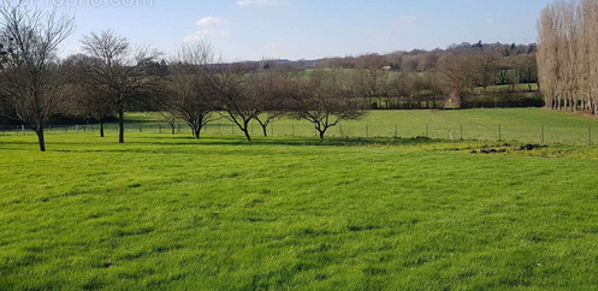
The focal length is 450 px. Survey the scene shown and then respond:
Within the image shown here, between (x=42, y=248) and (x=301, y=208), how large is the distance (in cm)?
468

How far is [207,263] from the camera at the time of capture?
620 centimetres

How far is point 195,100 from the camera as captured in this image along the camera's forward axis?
128ft

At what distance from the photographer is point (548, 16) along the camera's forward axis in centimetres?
7259

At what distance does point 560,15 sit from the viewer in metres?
70.8

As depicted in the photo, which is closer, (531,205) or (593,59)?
(531,205)

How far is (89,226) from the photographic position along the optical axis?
820cm

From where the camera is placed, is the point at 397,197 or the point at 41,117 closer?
the point at 397,197

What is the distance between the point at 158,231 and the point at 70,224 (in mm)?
1854

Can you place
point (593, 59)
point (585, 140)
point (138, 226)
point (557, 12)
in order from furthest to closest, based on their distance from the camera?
point (557, 12), point (593, 59), point (585, 140), point (138, 226)

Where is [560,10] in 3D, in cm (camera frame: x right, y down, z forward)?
(4215, -2184, 7130)

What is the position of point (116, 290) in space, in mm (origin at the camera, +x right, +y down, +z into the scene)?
(-2149, 1704, 5394)

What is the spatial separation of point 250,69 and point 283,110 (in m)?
11.0

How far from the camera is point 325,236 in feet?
24.5

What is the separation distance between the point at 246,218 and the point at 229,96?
3034 centimetres

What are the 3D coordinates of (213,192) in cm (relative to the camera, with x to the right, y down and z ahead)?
(-213, 118, 1131)

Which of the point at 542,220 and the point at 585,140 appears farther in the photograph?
the point at 585,140

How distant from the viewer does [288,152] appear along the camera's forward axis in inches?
929

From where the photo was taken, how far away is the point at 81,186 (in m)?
12.5

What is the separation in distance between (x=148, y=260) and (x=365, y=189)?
21.3 feet

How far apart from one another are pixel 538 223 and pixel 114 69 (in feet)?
108

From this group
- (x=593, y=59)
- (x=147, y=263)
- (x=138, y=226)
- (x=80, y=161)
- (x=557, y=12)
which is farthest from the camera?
(x=557, y=12)

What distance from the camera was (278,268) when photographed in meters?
5.99
